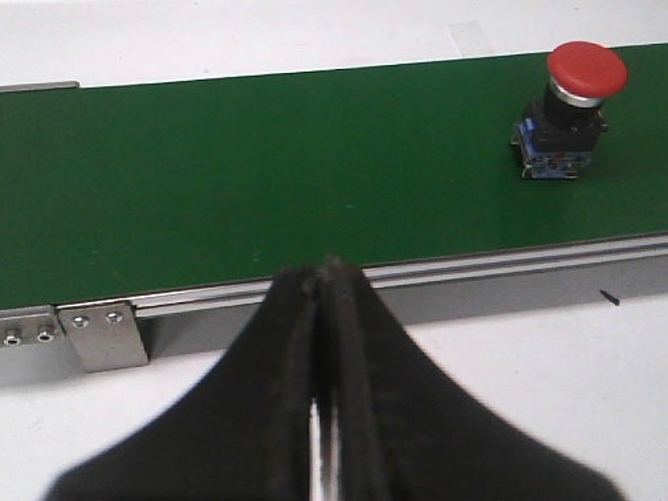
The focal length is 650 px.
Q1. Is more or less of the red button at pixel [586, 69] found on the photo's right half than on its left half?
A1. more

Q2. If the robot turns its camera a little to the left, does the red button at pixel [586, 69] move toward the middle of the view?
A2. no

